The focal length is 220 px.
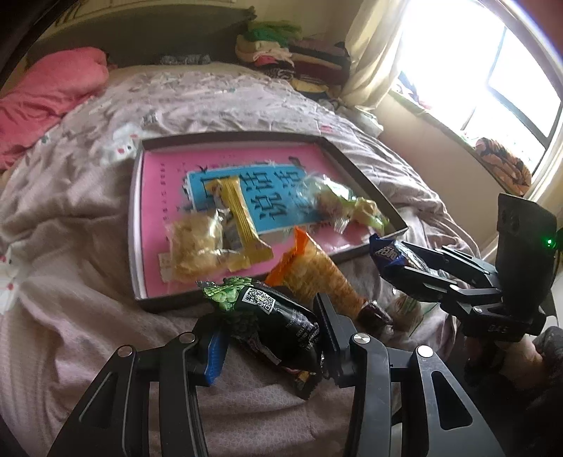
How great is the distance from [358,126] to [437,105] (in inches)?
43.76

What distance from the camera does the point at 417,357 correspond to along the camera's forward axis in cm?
6.0

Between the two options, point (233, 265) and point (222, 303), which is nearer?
point (222, 303)

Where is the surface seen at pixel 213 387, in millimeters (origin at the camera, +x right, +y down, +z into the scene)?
(-44, 101, 120)

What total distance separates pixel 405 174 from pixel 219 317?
492 millimetres

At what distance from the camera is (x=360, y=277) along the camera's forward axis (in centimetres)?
21.7

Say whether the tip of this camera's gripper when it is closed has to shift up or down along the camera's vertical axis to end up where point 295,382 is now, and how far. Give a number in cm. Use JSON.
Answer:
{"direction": "down", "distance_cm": 6.9}

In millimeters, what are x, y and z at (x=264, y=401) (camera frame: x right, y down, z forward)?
(-8, 109, 117)

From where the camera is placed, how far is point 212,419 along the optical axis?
101 mm

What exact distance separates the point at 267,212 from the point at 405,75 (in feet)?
7.429

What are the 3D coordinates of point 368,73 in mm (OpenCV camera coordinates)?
(724, -1320, 1226)

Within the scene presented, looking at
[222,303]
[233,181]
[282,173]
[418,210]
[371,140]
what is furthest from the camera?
[371,140]

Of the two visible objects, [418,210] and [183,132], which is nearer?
[183,132]

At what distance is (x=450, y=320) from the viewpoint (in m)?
0.213

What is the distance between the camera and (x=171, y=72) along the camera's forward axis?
0.614 meters

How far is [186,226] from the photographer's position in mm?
164

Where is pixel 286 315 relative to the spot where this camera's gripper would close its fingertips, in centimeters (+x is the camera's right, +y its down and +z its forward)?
(0.4, -0.3, -4.2)

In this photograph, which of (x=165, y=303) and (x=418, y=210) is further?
(x=418, y=210)

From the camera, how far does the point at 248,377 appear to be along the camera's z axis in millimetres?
134

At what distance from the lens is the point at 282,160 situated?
31.5 centimetres

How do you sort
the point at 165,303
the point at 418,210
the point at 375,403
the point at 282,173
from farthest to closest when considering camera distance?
1. the point at 418,210
2. the point at 282,173
3. the point at 165,303
4. the point at 375,403

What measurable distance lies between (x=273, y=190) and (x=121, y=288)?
20.1 cm

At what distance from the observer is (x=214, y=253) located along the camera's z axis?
0.164 metres

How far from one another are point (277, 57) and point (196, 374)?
1.825 metres

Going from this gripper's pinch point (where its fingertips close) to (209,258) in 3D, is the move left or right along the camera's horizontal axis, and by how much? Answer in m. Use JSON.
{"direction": "left", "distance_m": 0.051}

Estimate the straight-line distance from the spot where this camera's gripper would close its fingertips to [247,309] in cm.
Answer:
4.7

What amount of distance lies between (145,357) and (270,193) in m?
0.222
